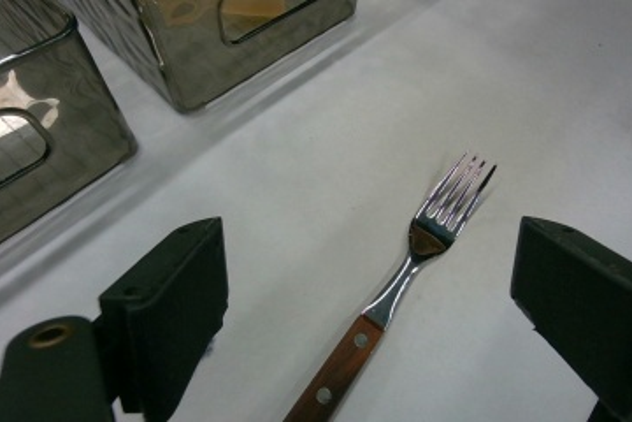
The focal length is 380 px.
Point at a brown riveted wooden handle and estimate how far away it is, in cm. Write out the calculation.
Position in the image: (320, 398)
Endpoints: (321, 366), (348, 385)
Apparent span = sqrt((348 - 321)^2 + (385 - 366)^2) = 33 px
Actual span ≈ 1.4 cm
Depth = focal length * actual span / apparent span = 380 * 1.4 / 33 = 16.1 cm
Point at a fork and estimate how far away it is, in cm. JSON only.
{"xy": [448, 208], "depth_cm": 20.9}
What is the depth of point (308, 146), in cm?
21.9
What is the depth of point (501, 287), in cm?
19.2
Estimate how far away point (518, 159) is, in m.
0.231
